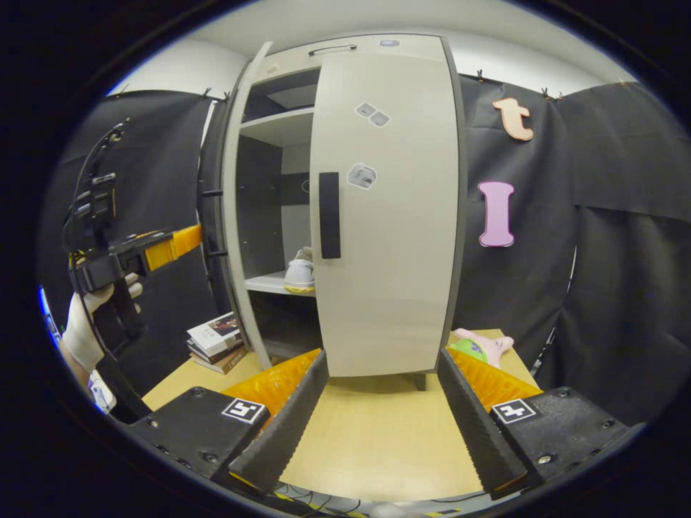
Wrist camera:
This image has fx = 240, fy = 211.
- In this picture, how far from the camera is the shoe at pixel (299, 275)? Round it. Reply in plain English.
- 18 inches, roughly.
- What is the Euclidean distance between the surface at (540, 131) and the surface at (402, 149)? Round it. Reply in plain English.
- Just about 35 inches.
- What's the depth to the surface at (366, 340)? Round it. Reply in plain English.
- It's 18 inches away.
- How long would a straight line from the surface at (366, 340) to the shoe at pixel (299, 275) be? Round it. Reply in plain English.
- Looks like 8 inches.
